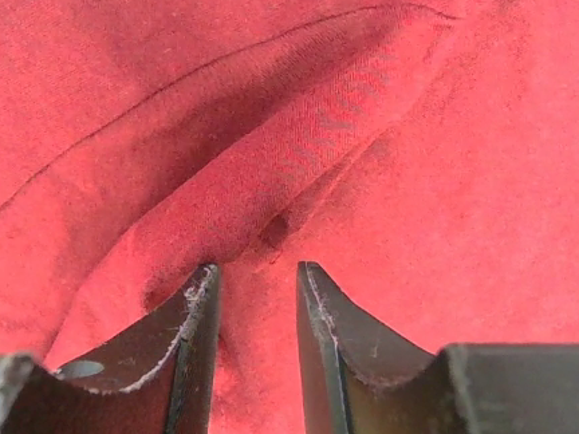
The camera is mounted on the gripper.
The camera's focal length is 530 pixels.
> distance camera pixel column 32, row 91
approximately 0.156 m
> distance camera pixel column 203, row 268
approximately 0.138 m
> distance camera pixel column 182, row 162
approximately 0.166 m
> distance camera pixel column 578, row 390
approximately 0.034 m
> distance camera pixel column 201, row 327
approximately 0.103 m
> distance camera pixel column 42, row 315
approximately 0.200 m
